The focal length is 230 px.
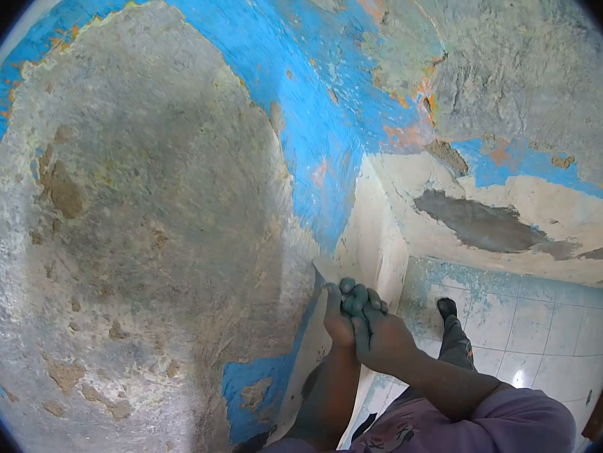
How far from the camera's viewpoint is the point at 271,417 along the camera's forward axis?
297mm

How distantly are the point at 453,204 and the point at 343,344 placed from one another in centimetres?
46.8

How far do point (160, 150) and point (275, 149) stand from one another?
13.6 centimetres

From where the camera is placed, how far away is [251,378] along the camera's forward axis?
25.4 centimetres

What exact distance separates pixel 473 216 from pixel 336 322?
517 mm

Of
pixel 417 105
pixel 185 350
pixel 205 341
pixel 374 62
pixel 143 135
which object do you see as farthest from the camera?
pixel 417 105

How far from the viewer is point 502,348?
0.82 metres

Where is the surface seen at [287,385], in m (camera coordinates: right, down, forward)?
(-0.025, 0.270, 0.329)

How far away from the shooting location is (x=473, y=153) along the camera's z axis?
32.3cm

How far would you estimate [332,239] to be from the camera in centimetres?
39.1

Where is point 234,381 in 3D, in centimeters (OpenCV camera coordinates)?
(-8.2, 18.8, 22.9)

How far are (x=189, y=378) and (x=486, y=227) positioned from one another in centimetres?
79.7

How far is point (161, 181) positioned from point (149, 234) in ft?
0.14

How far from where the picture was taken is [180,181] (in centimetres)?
16.5

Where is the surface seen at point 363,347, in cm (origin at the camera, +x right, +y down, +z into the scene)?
(8.4, 16.3, 27.5)

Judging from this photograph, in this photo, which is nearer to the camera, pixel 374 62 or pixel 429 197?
pixel 374 62

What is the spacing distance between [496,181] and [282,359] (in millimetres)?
526

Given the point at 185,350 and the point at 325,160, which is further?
the point at 325,160

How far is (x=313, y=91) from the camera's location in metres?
0.29

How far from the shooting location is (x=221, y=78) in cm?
17.6

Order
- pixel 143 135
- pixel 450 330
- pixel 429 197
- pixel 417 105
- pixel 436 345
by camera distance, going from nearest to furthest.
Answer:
pixel 143 135
pixel 417 105
pixel 429 197
pixel 450 330
pixel 436 345

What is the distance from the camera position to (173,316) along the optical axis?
16.6cm
